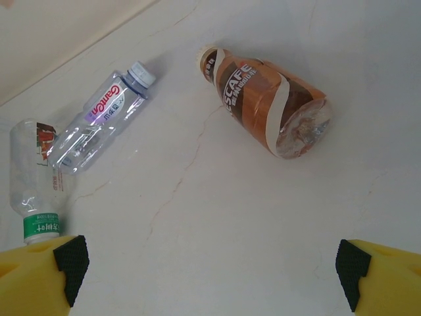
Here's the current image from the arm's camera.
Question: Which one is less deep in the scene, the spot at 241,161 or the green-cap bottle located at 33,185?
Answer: The spot at 241,161.

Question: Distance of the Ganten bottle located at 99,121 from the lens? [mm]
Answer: ~323 mm.

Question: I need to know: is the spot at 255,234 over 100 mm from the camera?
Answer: Yes.

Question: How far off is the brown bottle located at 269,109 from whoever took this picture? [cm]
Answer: ~18.7 cm.

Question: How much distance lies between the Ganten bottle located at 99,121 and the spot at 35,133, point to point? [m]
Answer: ~0.132 m.

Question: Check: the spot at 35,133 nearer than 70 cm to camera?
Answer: Yes.

